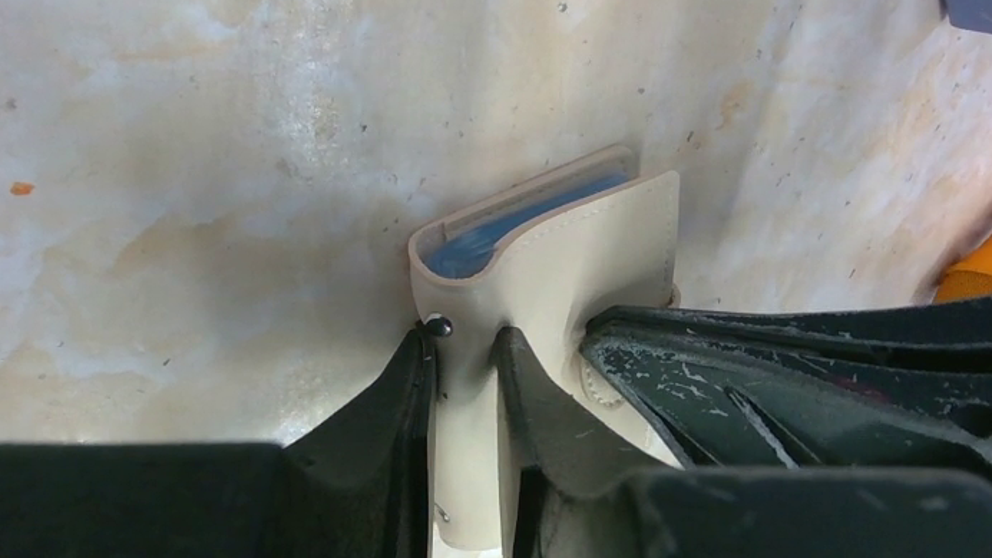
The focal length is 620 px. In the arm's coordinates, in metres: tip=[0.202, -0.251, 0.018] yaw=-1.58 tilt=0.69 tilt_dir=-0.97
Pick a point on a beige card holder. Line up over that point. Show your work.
Beige card holder: at (584, 258)
Spot straight below the gripper: (466, 343)
Offset right in the image: about 0.030 m
Offset up in the image: about 0.017 m
Image right, in the arm's axes = (cos(yaw), sin(yaw)) = (cos(-1.58), sin(-1.58)) = (-0.009, -1.000)
Image up, in the arm's axes = (-sin(yaw), cos(yaw)) = (1.000, -0.009)
Move = offset right * image right + offset up * image up = 0.030 * (-0.009, -1.000) + 0.017 * (1.000, -0.009) = (0.017, -0.030) m
New position = tip + move = (0.202, -0.251) + (0.017, -0.030) = (0.219, -0.281) m
Distance to move = sqrt(0.017^2 + (-0.030)^2) = 0.034 m
Lined up already (within 0.02 m)? 0.034 >= 0.02, so no
